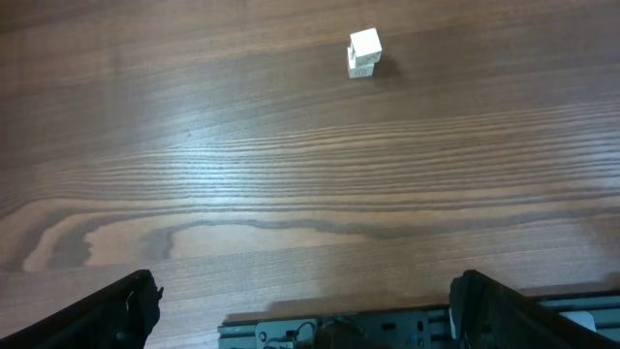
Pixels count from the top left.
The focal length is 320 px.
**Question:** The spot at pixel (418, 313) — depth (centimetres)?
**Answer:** 34.6 centimetres, roughly.

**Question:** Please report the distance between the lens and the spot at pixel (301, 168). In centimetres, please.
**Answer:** It's 41.4 centimetres away.

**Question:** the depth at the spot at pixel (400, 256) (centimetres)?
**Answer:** I'd say 38.7 centimetres.

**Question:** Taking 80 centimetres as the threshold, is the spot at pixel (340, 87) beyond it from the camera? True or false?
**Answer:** false

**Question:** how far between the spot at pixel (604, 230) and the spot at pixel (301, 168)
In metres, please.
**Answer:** 0.368 metres or so.

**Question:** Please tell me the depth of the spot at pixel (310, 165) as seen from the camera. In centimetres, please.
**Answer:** 41.3 centimetres.

